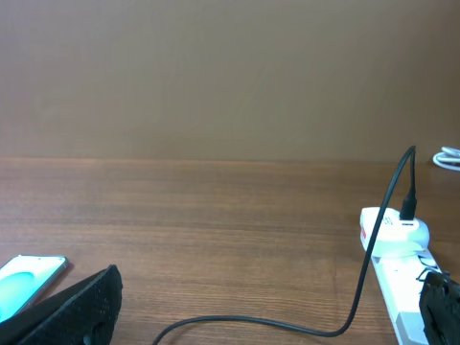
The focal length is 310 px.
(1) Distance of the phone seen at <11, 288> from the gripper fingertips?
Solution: around 365 mm
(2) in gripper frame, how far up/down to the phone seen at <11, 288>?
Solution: 174 mm down
